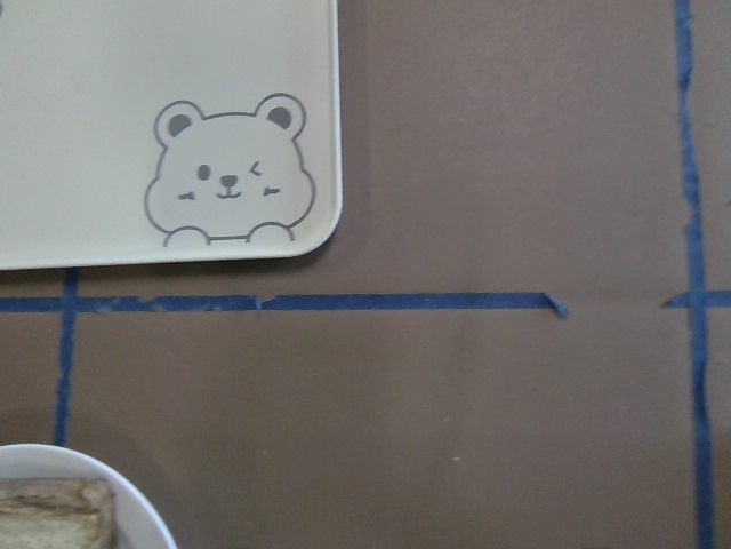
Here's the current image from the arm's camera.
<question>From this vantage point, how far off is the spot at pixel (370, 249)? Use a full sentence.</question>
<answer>The spot at pixel (370, 249) is at a depth of 0.339 m.</answer>
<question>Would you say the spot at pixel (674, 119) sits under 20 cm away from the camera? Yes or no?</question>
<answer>No.</answer>
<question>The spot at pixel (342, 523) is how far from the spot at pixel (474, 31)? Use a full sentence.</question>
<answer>The distance from the spot at pixel (474, 31) to the spot at pixel (342, 523) is 0.325 m.</answer>
